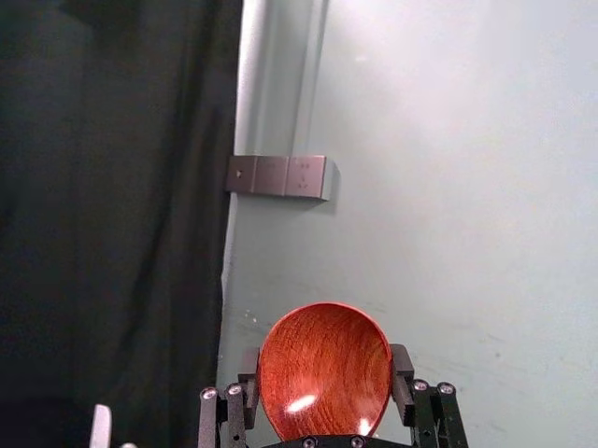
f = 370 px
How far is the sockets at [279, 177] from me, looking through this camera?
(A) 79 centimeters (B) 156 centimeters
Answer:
A
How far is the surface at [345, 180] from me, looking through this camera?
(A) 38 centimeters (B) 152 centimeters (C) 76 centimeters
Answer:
C
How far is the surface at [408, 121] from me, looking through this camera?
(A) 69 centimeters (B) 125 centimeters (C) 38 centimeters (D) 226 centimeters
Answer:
A
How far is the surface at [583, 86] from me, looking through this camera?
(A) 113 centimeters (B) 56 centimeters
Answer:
B
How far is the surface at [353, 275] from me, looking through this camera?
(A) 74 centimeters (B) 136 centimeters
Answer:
A
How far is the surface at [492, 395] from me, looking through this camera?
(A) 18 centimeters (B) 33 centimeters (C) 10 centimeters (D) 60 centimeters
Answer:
D
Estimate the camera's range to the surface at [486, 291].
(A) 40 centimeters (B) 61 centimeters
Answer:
B
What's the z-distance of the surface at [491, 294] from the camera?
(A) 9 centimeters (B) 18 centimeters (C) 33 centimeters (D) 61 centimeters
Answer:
D
